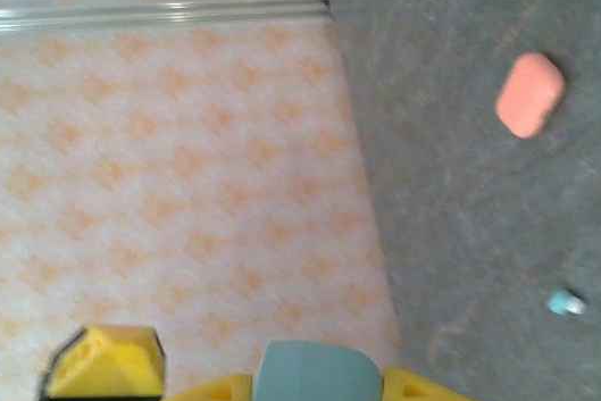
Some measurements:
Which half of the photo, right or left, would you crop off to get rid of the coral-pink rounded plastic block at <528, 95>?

right

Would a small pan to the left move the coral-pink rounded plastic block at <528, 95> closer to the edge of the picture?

yes

